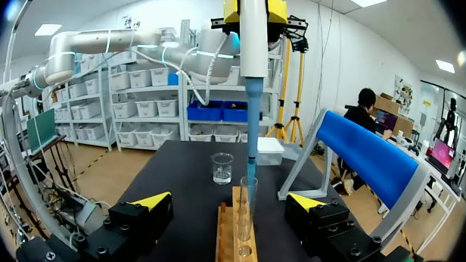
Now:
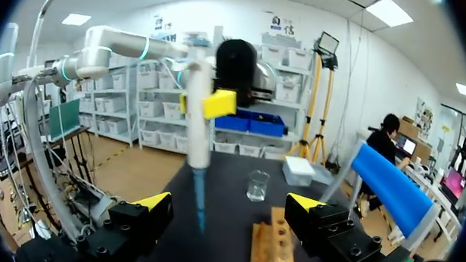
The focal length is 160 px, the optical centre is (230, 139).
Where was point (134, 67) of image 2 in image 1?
[105, 71]
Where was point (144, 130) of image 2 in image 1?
[121, 132]
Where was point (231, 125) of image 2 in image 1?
[205, 116]
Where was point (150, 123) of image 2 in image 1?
[125, 124]
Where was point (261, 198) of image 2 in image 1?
[227, 181]
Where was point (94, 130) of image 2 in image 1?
[74, 139]
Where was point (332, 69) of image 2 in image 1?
[303, 51]
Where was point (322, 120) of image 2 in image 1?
[296, 102]
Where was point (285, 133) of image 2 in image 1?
[260, 118]
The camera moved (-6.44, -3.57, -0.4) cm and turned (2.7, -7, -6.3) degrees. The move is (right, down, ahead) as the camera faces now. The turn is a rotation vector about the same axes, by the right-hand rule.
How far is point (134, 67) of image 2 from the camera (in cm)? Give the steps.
Same point in image 1: (105, 71)
Lens distortion: too large to triangulate
Depth by eye ≈ 220.7 cm
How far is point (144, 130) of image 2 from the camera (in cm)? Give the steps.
Same point in image 1: (121, 132)
Lens distortion: too large to triangulate
Depth by eye ≈ 219.8 cm
